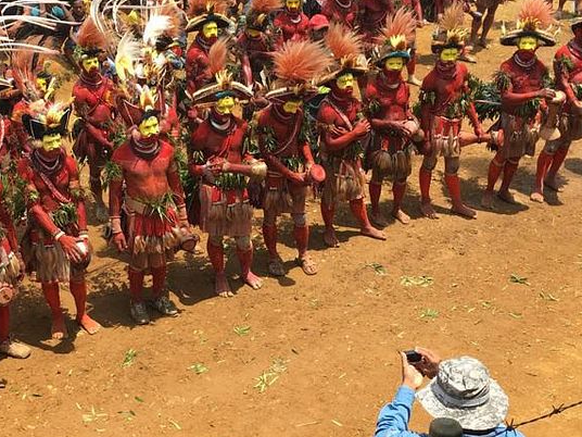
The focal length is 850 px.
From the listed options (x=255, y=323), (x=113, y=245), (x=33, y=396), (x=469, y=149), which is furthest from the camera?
(x=469, y=149)

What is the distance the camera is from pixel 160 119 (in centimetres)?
809

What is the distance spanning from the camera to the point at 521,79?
10450 millimetres

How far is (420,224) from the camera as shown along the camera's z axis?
1072 centimetres

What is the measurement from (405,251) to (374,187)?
3.02 ft

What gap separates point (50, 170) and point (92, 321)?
5.65 feet

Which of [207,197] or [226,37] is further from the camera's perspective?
[226,37]

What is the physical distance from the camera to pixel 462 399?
356 cm

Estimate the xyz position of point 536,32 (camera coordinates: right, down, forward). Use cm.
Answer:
(284, -215, 1024)

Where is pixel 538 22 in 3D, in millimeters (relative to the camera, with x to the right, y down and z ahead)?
(2846, -2263, 10234)

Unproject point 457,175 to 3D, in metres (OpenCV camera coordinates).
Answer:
(2.12, -0.54, 11.11)

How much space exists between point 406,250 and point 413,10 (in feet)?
20.2

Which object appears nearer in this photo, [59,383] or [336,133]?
[59,383]

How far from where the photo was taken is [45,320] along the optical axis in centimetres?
843

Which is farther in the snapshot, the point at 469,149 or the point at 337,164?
the point at 469,149

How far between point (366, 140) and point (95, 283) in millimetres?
3417

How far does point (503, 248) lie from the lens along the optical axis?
1018cm

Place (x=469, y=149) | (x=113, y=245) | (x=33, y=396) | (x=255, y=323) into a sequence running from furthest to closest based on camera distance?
(x=469, y=149), (x=113, y=245), (x=255, y=323), (x=33, y=396)

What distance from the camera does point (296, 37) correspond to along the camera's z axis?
12117 mm

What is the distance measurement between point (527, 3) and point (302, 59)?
330 cm

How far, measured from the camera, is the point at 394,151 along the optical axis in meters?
9.93

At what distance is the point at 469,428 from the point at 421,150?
693 centimetres

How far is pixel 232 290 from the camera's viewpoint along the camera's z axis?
9.09m
